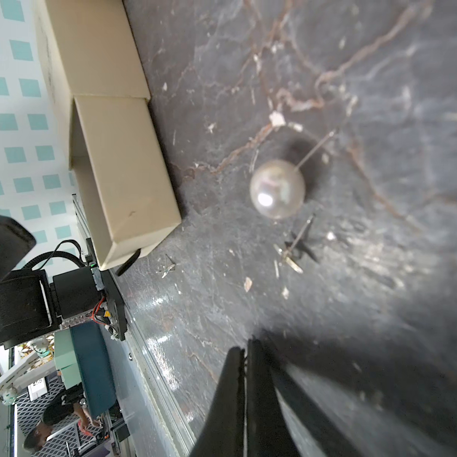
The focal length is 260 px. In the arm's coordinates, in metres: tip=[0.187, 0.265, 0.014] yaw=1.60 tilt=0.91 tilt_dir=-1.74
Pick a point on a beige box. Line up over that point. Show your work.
Beige box: pixel (86, 48)
Spot straight below the gripper: (258, 357)
Error right in the picture ~ -0.092 m
Error up in the picture ~ 0.113 m
Picture right, in the arm's axes = (cos(yaw), sin(yaw)) = (cos(1.60), sin(1.60)) = (-0.029, 1.000)
Picture up, in the arm's axes = (-sin(yaw), cos(yaw)) = (-1.000, -0.029)
Move = error right * picture right + error up * picture up = -0.092 * (-0.029, 1.000) + 0.113 * (-1.000, -0.029) = (-0.110, -0.095) m
Goal = tip + move = (0.187, 0.265) + (-0.110, -0.095) = (0.077, 0.170) m
Length of the move = sqrt((-0.110)**2 + (-0.095)**2) = 0.145 m
Lined up before the move (within 0.02 m)? 0.145 >= 0.02, so no
